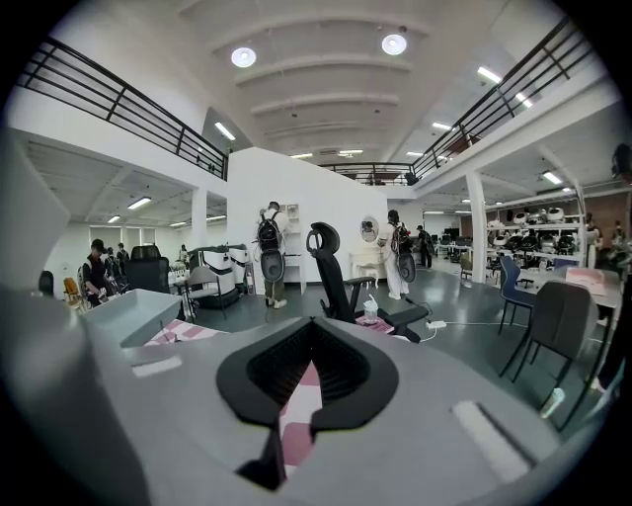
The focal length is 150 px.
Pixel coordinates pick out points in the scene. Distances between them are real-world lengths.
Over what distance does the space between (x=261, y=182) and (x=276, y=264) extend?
7.423 ft

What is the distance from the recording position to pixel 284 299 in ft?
8.358

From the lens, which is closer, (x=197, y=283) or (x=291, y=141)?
(x=197, y=283)

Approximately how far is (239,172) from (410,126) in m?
5.906

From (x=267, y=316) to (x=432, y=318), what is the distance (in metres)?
2.297

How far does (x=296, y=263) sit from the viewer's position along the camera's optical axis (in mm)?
3111

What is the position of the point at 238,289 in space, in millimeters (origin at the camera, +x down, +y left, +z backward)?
(858, 1589, -2858)

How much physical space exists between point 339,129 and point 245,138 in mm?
3876

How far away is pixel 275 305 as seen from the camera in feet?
7.821

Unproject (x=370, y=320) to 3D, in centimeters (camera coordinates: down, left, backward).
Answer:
(50.2, -39.1, -93.2)

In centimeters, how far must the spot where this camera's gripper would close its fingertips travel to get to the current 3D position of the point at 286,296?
289.0

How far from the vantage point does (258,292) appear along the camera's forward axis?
2972mm

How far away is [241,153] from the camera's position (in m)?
3.439

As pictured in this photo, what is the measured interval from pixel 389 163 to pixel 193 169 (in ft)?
19.253

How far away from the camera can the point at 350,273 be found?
3.325 meters

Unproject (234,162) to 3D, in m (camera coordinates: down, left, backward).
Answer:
(-2.354, 2.192, -3.467)

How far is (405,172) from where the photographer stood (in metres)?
4.808

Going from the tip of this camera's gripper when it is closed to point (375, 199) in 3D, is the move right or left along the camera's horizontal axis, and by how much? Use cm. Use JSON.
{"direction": "right", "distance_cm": 144.0}

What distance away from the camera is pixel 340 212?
327.2 centimetres

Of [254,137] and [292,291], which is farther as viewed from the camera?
[254,137]

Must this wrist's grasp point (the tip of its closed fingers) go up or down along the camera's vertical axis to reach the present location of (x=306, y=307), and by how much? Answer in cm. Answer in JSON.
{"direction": "down", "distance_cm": 91.8}

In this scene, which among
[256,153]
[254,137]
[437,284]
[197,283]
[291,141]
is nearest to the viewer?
[197,283]

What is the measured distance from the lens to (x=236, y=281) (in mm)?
2888

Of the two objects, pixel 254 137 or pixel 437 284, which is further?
pixel 254 137

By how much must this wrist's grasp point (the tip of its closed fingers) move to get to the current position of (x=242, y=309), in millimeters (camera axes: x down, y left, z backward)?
(986, 1203, -2147)

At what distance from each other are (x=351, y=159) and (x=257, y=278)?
280.50 inches

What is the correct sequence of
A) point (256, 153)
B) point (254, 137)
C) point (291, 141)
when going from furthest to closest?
1. point (291, 141)
2. point (254, 137)
3. point (256, 153)
